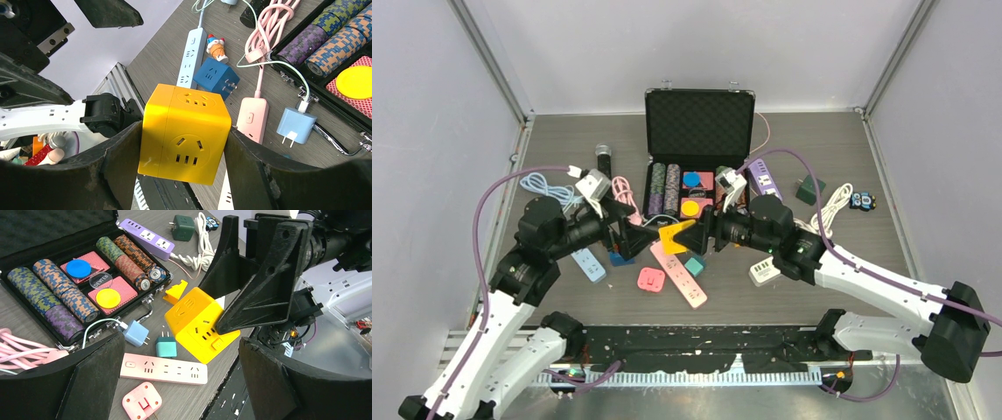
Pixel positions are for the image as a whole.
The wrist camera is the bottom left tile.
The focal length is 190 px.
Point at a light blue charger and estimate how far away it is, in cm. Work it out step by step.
Location: (136, 333)
Opposite edges: (127, 327), (144, 340)
Size in pixels = sqrt((144 - 127)^2 + (340 - 327)^2) = 21 px
Real size ≈ 4.4 cm
Depth = focal length * real size / size in pixels = 190 * 4.4 / 21 = 39.8 cm
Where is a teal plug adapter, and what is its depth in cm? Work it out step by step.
Location: (165, 346)
Opposite edges: (165, 336), (166, 357)
Size in pixels = sqrt((166 - 165)^2 + (357 - 336)^2) = 21 px
Real size ≈ 4.6 cm
Depth = focal length * real size / size in pixels = 190 * 4.6 / 21 = 41.6 cm
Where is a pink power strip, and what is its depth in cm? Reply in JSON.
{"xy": [164, 368], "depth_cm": 38.5}
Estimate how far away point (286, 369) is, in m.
0.080
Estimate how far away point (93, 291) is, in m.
0.414
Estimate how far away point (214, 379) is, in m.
0.442
